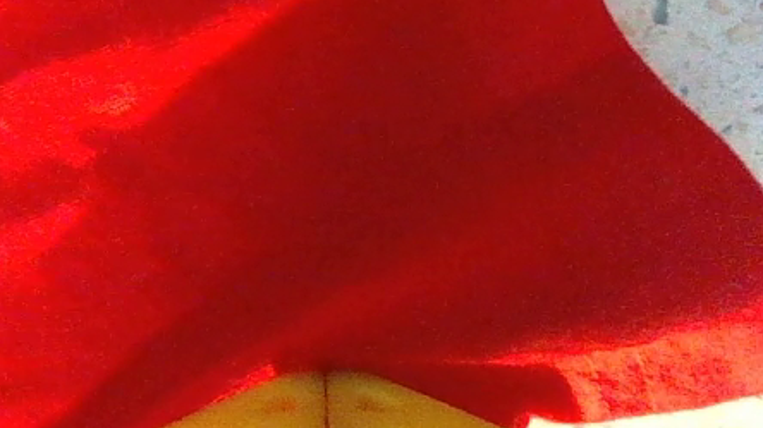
The side of the gripper that the cloth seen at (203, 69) is on is the left.
In the pointing direction, the distance still to close between the jaws and the cloth is 0.03 meters.
From the hand camera's perspective, the cloth is offset from the gripper centerline by 0.04 meters up.
